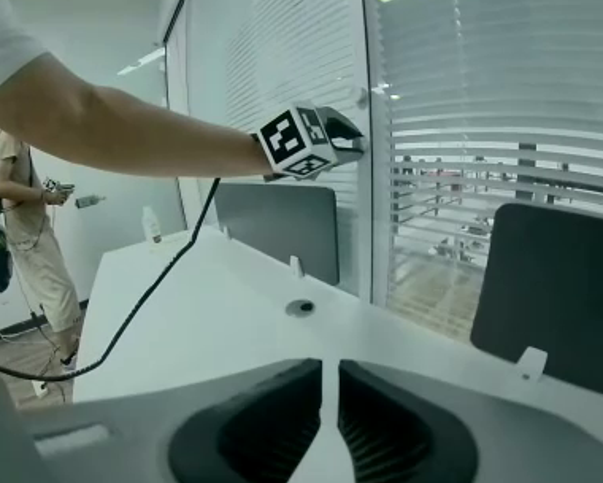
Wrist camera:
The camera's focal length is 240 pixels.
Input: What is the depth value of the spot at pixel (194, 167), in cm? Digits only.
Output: 29.0
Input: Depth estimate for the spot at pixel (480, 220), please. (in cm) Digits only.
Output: 27.7
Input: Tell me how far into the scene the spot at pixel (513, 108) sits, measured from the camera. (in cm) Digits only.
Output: 20.6
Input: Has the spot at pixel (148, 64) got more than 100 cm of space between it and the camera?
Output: yes
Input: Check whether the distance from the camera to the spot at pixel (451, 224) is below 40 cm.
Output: yes
